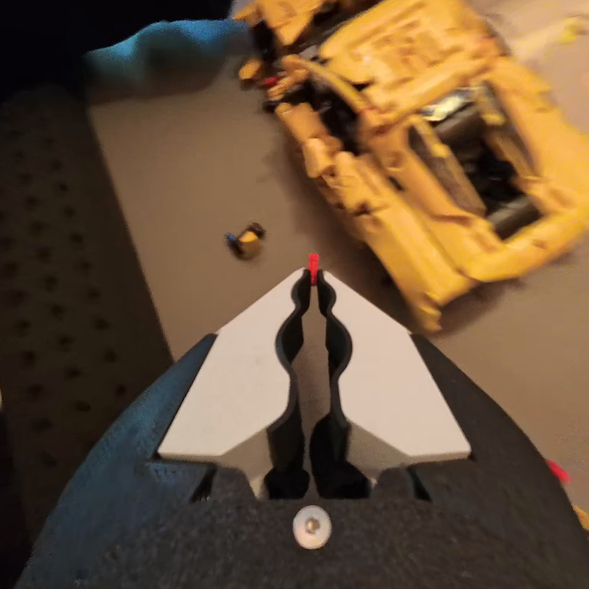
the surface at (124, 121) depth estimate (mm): 271
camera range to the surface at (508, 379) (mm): 169
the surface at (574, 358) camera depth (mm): 164
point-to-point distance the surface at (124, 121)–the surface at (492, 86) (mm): 262
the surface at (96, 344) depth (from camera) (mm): 206
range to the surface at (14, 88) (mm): 274
